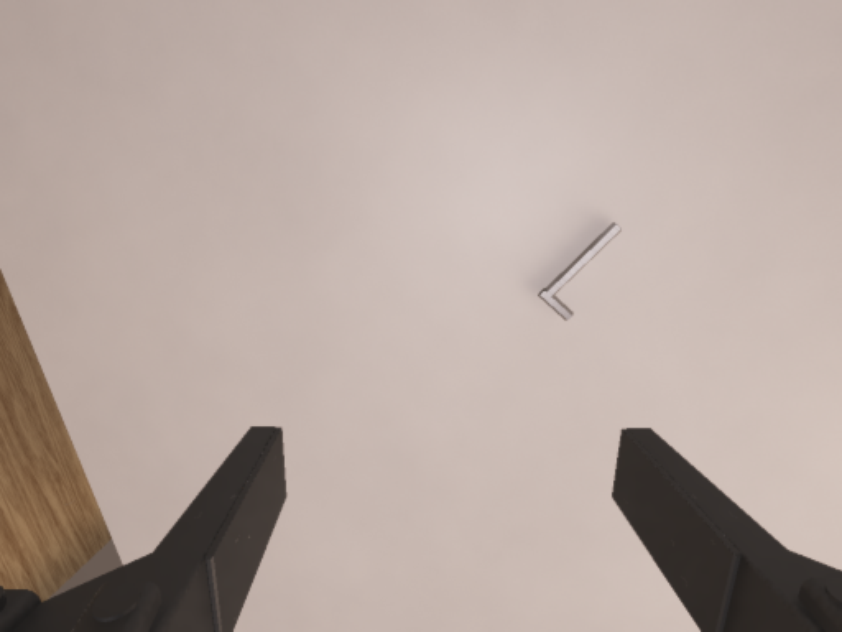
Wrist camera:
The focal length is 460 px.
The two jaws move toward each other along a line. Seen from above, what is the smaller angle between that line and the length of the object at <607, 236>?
~51 deg
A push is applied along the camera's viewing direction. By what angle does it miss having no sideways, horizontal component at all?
~19 deg
